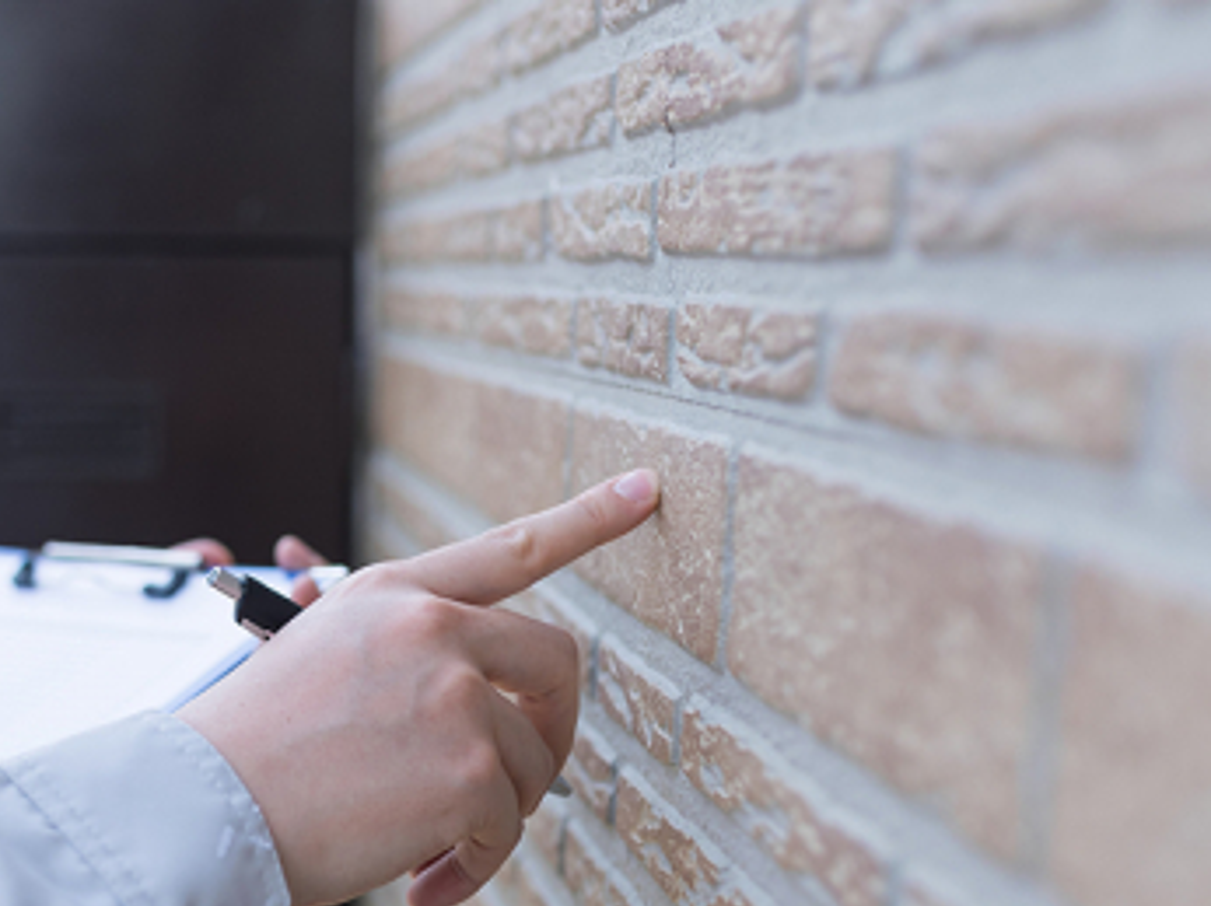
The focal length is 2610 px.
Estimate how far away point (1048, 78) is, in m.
0.573
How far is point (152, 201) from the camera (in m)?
1.350
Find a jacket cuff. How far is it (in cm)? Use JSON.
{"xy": [166, 837], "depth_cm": 69.9}
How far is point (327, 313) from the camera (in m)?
1.368
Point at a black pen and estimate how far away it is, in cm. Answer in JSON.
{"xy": [281, 617], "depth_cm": 81.0}
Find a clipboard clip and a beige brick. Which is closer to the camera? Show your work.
Clipboard clip: pixel (120, 557), depth ≈ 101.9 cm
Beige brick: pixel (890, 638), depth ≈ 63.3 cm
Depths: 63.3 < 101.9
Closer: beige brick
